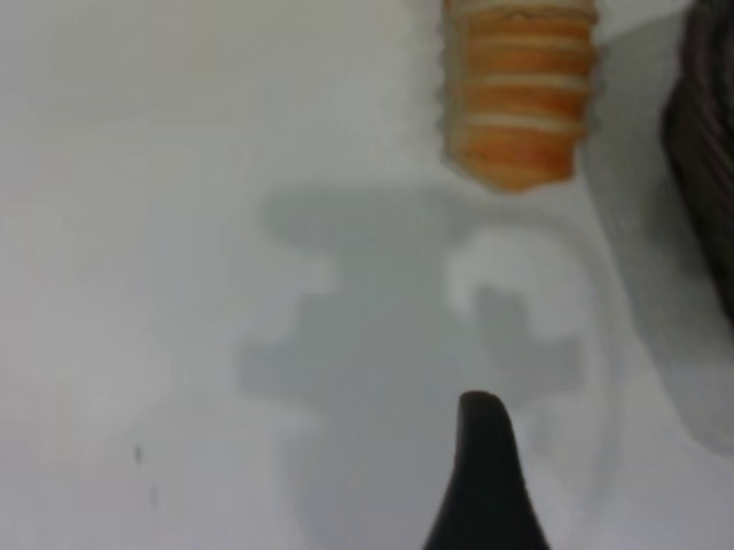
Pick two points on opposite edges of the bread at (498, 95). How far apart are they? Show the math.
Actual size ≈ 5.9 cm
Endpoints: (447, 95), (588, 95)
Size in pixels = 588 - 447 = 141 px
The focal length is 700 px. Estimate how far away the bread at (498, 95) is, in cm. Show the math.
Distance = focal length * actual size / size in pixels = 700 * 5.9 / 141 = 29.3 cm
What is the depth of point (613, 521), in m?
0.33
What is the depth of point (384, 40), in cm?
32.9
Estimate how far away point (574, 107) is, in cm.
29.7
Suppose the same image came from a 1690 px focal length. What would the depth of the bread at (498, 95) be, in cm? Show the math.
Distance = focal length * actual size / size in pixels = 1690 * 5.9 / 141 = 70.7 cm
